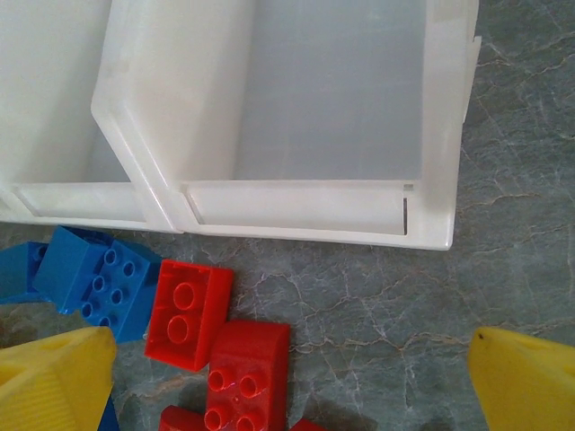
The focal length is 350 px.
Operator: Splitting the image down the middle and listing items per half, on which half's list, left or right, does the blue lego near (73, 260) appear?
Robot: left
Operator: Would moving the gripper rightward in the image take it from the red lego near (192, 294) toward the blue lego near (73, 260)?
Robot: no
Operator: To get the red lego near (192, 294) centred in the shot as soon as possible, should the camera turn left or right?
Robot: left
